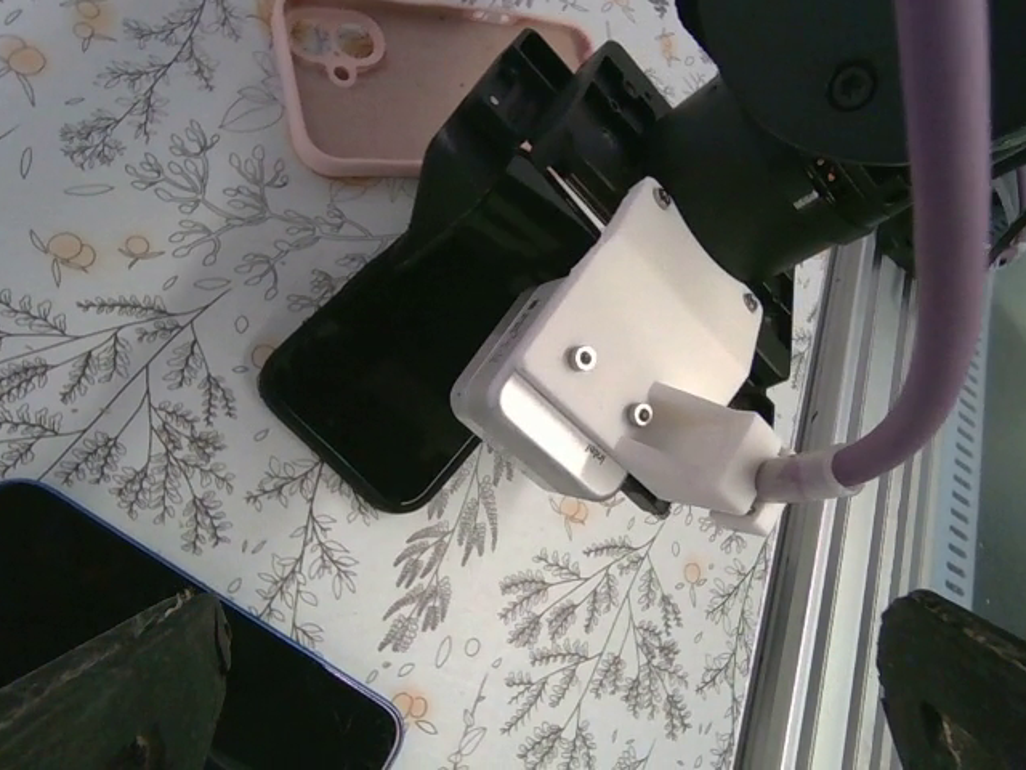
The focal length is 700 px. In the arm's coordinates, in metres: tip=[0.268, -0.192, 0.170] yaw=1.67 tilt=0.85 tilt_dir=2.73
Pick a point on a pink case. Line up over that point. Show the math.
Pink case: pixel (380, 60)
Spot straight below the gripper: (316, 606)
Offset right in the picture: about 0.009 m
Offset up in the picture: about 0.219 m
Picture right, in the arm's axes = (cos(yaw), sin(yaw)) = (cos(1.67), sin(1.67)) = (-0.099, 0.995)
Picture up, in the arm's axes = (-sin(yaw), cos(yaw)) = (-0.995, -0.099)
Move = offset right * picture right + offset up * picture up = 0.009 * (-0.099, 0.995) + 0.219 * (-0.995, -0.099) = (-0.219, -0.013) m
Target = tip + move = (0.268, -0.192) + (-0.219, -0.013) = (0.049, -0.205) m
Length of the move = sqrt((-0.219)^2 + (-0.013)^2) = 0.219 m
Lined up already (within 0.02 m)? 0.219 >= 0.02, so no
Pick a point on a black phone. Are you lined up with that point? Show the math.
Black phone: pixel (31, 576)
Spot straight below the gripper: (316, 606)
Offset right in the picture: about -0.081 m
Offset up in the picture: about 0.009 m
Picture right, in the arm's axes = (cos(yaw), sin(yaw)) = (cos(1.67), sin(1.67)) = (-0.099, 0.995)
Picture up, in the arm's axes = (-sin(yaw), cos(yaw)) = (-0.995, -0.099)
Move = offset right * picture right + offset up * picture up = -0.081 * (-0.099, 0.995) + 0.009 * (-0.995, -0.099) = (-0.001, -0.081) m
Target = tip + move = (0.268, -0.192) + (-0.001, -0.081) = (0.267, -0.273) m
Length of the move = sqrt((-0.001)^2 + (-0.081)^2) = 0.081 m
Lined up (within 0.02 m)? 0.081 >= 0.02, so no
